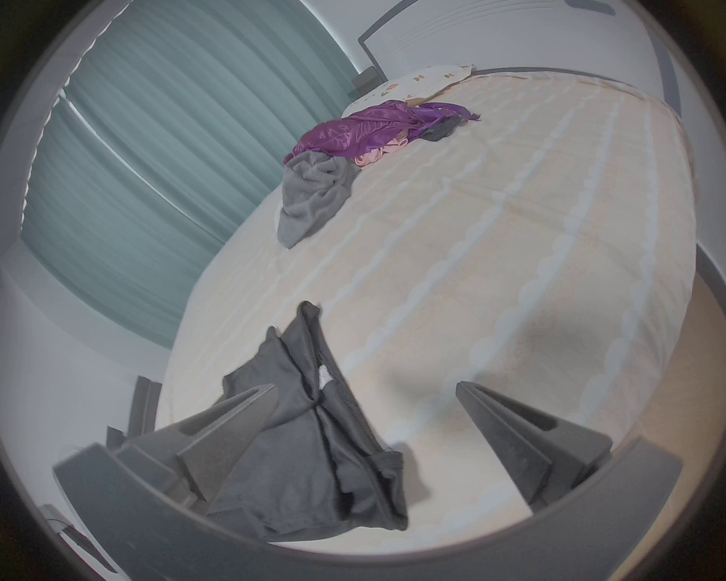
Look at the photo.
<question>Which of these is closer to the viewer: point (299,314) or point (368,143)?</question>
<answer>Point (299,314).</answer>
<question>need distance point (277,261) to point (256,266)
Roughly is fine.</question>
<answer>12 centimetres.</answer>
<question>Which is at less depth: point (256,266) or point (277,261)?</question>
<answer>Point (277,261).</answer>
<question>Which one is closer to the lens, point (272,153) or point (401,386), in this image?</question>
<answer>Point (401,386).</answer>
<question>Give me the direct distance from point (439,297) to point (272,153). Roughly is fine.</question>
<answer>161 centimetres.</answer>
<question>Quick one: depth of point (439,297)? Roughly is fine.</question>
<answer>16 centimetres.</answer>
